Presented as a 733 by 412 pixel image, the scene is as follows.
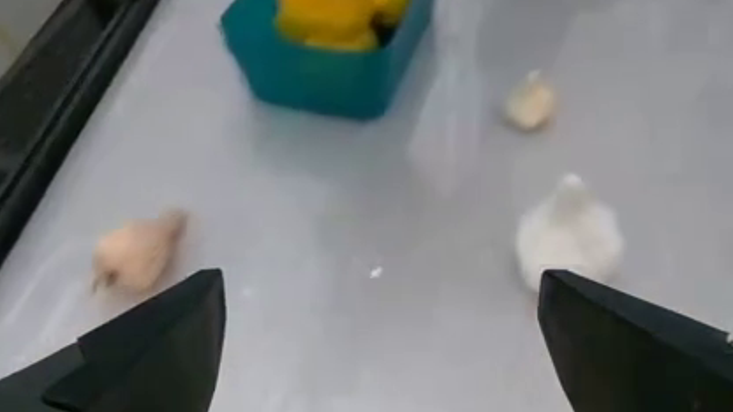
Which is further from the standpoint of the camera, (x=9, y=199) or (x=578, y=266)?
(x=9, y=199)

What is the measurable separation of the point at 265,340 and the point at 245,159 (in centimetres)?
14.1

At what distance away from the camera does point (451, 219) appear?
14.07 inches

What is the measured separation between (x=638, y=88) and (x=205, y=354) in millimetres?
412

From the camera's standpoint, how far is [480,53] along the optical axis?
0.458 metres

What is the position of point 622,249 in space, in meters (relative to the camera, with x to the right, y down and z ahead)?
(0.148, 0.025, 0.338)

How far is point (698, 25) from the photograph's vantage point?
1.527 ft

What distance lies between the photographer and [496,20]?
1.594 feet

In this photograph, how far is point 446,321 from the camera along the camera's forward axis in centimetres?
31.4

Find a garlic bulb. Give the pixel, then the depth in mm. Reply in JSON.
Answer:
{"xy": [570, 229], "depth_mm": 298}

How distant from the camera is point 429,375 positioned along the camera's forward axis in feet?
0.969

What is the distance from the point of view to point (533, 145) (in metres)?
0.393

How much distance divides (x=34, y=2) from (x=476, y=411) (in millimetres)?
2455

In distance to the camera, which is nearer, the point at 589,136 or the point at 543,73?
the point at 589,136

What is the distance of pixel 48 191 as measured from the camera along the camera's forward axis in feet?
1.272

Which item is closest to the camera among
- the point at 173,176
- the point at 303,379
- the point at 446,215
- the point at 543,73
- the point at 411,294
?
the point at 303,379

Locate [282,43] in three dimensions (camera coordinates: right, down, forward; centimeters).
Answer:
(-5.6, -10.8, 37.6)

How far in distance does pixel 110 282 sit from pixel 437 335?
185 mm
